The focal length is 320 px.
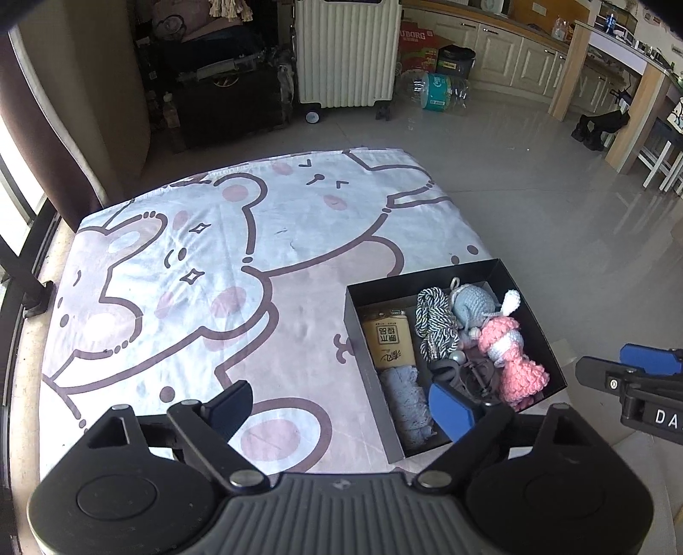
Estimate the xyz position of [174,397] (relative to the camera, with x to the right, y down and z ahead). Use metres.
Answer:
(-0.185, 0.096, 0.314)

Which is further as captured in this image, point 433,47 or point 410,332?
point 433,47

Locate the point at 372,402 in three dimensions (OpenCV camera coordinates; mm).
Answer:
(32, 90, 307)

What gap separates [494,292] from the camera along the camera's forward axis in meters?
0.37

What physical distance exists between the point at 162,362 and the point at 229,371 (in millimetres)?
89

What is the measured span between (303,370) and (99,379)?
0.898ft

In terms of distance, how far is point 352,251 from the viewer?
16.88 inches

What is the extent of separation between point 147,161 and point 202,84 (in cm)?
32.8

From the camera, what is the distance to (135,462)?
5.7 centimetres

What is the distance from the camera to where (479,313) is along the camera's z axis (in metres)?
0.33

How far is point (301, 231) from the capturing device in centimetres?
44.8

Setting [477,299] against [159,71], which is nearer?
[477,299]

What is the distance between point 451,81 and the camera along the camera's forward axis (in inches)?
39.31

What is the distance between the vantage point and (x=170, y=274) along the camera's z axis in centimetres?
40.4

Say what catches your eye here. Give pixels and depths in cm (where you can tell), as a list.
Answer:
- glossy grey tile floor [555, 205]: 81.6 cm
- brown curtain [51, 120]
- black box [453, 273]: 34.8 cm

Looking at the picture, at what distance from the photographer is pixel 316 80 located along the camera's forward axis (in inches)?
33.99

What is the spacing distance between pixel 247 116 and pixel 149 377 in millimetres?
889

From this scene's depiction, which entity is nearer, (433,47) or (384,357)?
(384,357)
